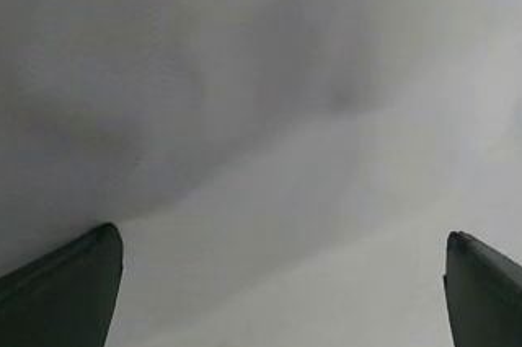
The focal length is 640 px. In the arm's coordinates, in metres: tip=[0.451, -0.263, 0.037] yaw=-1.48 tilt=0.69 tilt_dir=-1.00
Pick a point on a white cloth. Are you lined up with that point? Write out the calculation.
White cloth: at (296, 52)
Spot straight below the gripper: (227, 195)
Gap right in the image ≈ 0.020 m
Gap up in the image ≈ 0.035 m
Image right, in the arm's axes = (cos(yaw), sin(yaw)) = (cos(-1.48), sin(-1.48)) = (0.091, -0.996)
Image up, in the arm's axes = (-sin(yaw), cos(yaw)) = (0.996, 0.091)
Move = gap right × image right + gap up × image up = 0.020 × (0.091, -0.996) + 0.035 × (0.996, 0.091) = (0.037, -0.017) m
Goal = tip + move = (0.451, -0.263) + (0.037, -0.017) = (0.488, -0.280) m
Length of the move = √(0.037² + (-0.017)²) = 0.041 m
Lined up (within 0.02 m)? 0.041 ≥ 0.02, so no
